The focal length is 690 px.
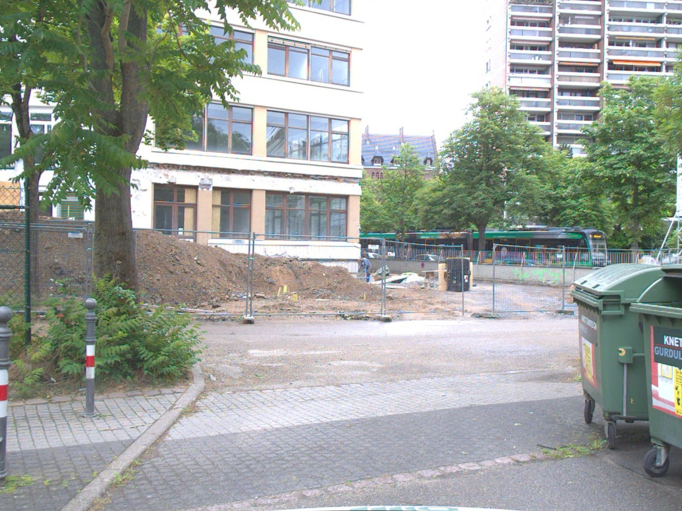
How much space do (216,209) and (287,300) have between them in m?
14.7

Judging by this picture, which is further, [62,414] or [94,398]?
[94,398]

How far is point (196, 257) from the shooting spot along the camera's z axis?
2301 centimetres

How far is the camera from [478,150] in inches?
1911

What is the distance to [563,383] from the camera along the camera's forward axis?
8821 mm

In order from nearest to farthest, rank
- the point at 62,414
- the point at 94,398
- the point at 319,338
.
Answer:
the point at 62,414
the point at 94,398
the point at 319,338

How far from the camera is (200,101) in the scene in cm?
754

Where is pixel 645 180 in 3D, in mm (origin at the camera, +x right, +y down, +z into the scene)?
(16549, -3881, 36799)

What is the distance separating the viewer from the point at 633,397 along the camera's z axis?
5.61 m

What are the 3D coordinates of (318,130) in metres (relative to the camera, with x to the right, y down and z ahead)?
(-1.40, -7.54, 43.36)

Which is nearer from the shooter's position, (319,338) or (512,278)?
(319,338)

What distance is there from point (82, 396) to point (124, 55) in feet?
11.3

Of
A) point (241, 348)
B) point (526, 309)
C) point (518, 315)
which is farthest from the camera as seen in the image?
point (526, 309)

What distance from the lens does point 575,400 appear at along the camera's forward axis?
7.54 metres

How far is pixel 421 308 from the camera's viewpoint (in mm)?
20389

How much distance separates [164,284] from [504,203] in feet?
110

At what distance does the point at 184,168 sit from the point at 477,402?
29485mm

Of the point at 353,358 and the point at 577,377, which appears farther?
the point at 353,358

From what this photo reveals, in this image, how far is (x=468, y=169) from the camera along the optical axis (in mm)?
48075

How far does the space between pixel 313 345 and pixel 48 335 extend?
5.00 metres

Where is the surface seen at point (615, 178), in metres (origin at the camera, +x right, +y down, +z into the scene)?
(15.17, -4.09, 37.47)

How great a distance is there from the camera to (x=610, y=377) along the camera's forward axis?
5.65 m

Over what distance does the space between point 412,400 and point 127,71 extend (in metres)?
5.03
